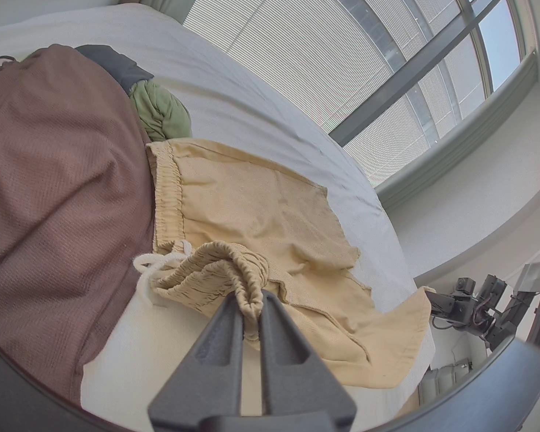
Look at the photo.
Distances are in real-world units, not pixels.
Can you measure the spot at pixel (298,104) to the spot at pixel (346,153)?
524 mm
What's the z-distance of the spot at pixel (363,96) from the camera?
1200 mm
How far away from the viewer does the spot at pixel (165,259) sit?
137 mm
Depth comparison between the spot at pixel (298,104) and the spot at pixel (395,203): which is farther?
the spot at pixel (395,203)
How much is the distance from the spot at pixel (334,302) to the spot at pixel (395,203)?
1947 mm
